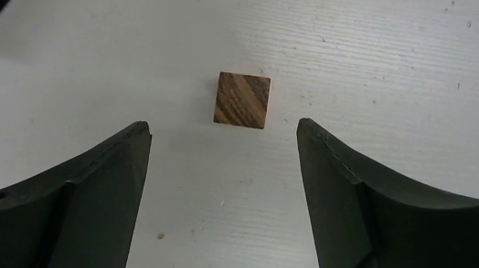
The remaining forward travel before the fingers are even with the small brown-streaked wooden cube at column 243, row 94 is 4.3 cm.
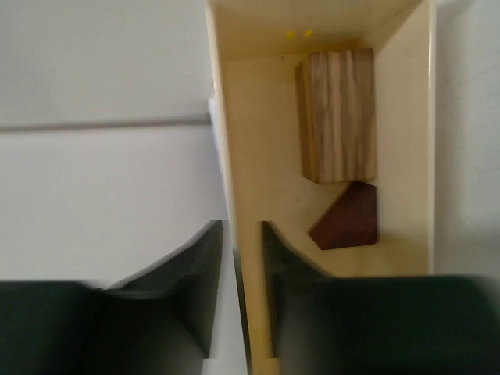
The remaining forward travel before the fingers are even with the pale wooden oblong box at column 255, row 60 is 7.3 cm.
